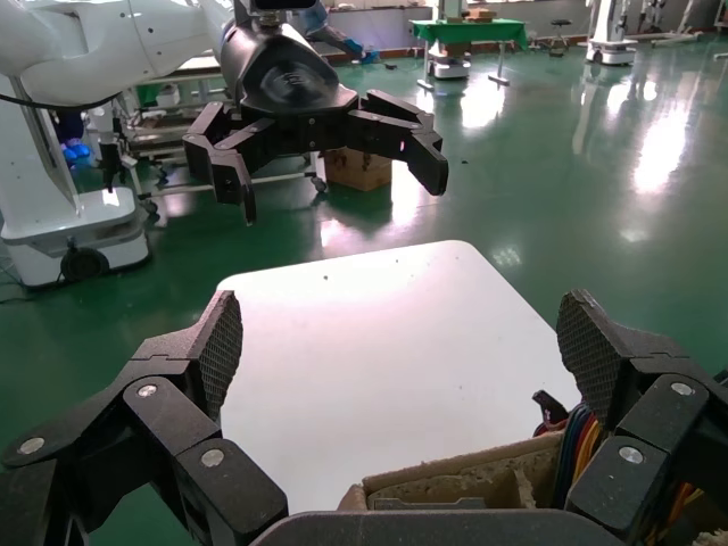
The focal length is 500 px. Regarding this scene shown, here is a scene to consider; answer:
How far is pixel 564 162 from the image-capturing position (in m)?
3.319

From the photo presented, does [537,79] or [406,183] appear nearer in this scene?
[406,183]

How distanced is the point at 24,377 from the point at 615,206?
113.49 inches

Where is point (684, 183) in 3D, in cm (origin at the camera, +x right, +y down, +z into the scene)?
(192.9, -53.7, 296.5)

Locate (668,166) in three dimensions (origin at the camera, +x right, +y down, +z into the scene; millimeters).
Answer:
(1979, -691, 3204)

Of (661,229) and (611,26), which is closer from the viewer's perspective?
(661,229)

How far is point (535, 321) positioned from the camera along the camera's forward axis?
89.4 cm

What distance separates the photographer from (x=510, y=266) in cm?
225.6

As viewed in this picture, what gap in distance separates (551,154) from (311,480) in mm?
3333

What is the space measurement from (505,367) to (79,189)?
2869mm

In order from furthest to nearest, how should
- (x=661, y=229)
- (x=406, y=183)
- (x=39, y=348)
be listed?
1. (x=406, y=183)
2. (x=661, y=229)
3. (x=39, y=348)

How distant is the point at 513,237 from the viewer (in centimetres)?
248.6

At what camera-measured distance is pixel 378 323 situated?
2.980 ft

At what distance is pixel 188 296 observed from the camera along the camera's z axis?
2132mm

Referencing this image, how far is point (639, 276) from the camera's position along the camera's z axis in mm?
2146

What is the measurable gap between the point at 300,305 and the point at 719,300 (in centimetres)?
186.9

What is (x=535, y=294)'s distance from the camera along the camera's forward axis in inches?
81.79

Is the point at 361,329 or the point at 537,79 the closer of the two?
the point at 361,329

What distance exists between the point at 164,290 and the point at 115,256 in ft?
0.959

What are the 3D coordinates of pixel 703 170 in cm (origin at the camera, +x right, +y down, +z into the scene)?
(216.2, -65.5, 313.2)

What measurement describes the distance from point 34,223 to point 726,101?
5.396 metres

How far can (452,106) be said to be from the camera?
457.7 cm

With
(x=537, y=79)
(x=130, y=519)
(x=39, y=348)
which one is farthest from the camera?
(x=537, y=79)
